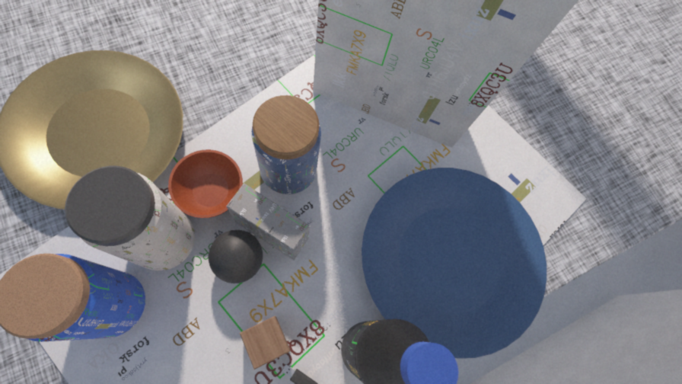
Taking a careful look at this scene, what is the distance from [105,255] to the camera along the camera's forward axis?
461 mm

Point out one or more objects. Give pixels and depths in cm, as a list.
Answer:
- jar (129, 219): 32.9 cm
- plate (455, 260): 49.4 cm
- cube (265, 342): 41.5 cm

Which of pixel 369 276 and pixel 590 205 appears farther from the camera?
pixel 590 205

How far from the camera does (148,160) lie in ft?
1.603

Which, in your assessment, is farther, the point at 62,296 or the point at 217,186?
the point at 217,186

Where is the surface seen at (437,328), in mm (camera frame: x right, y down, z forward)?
(106, 150, 462)

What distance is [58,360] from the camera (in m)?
0.426

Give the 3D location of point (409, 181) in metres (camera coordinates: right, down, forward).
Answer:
(0.083, -0.012, 0.504)

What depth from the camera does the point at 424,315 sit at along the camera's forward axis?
467mm

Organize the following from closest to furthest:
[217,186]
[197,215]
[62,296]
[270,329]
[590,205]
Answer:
[62,296] → [270,329] → [197,215] → [217,186] → [590,205]

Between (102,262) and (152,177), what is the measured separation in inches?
4.17

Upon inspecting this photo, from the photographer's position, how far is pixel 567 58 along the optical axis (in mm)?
610

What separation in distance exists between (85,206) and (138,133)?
198 millimetres

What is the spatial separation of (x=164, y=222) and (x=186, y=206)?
0.358 ft

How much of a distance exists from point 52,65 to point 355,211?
40.4 cm

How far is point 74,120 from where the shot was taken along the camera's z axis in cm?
50.1

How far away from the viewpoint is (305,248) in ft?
1.592

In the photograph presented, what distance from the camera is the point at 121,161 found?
1.612 ft
